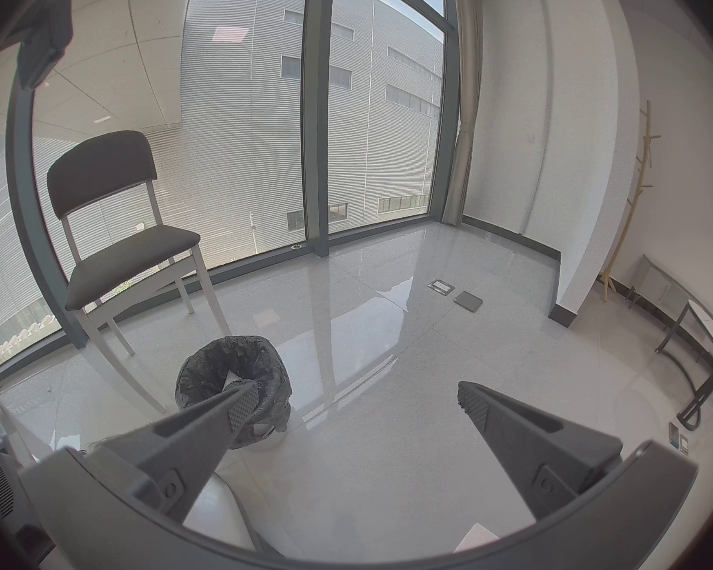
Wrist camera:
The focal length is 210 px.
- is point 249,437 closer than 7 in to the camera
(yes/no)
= No
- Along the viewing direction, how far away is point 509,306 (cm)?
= 94.5
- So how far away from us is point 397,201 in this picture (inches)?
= 70.7
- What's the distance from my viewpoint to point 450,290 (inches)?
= 41.3
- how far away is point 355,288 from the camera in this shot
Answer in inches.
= 41.0
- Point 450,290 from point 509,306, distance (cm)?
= 33.0
